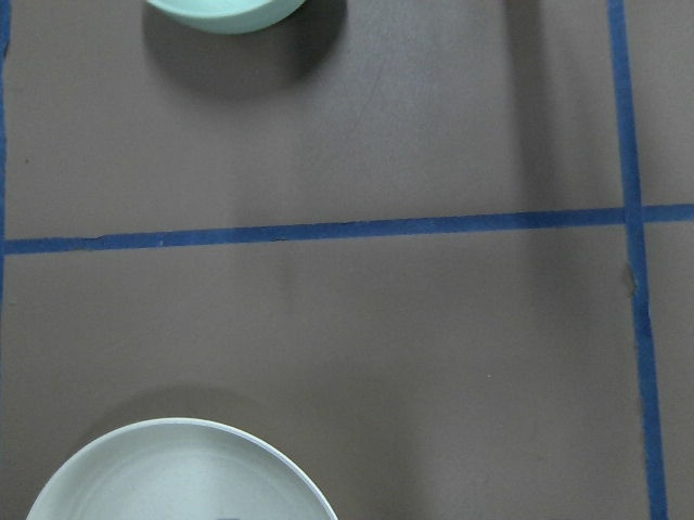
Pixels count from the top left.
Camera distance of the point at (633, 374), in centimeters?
About 29 centimeters.
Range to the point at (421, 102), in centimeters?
About 31 centimeters.
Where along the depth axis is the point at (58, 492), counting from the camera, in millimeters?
About 293 millimeters.
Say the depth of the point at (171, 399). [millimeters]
About 316 millimeters.
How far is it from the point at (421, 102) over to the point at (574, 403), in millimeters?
About 202 millimeters.
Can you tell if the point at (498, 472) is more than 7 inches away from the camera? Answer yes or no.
Yes.
